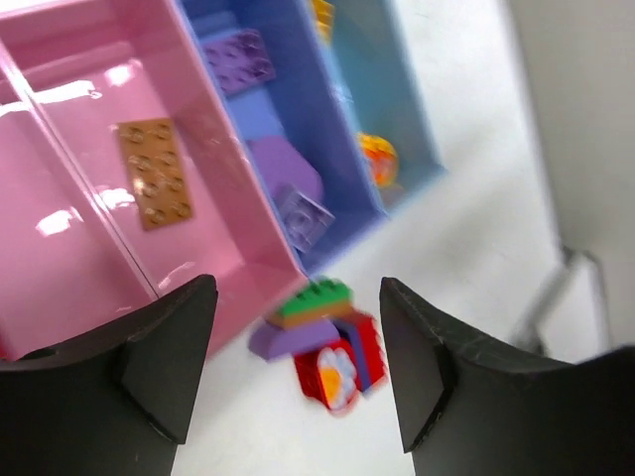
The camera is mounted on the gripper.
> Sideways adjustment for the narrow pink bin at <89, 64>?
left: 12.0 centimeters
> What's the left-right separation from the fingertips to the darker blue bin at <294, 106>?
left: 0.7 centimeters
> what's the forward distance to the darker blue bin at <294, 106> from the fingertips along the tool axis
15.9 centimeters
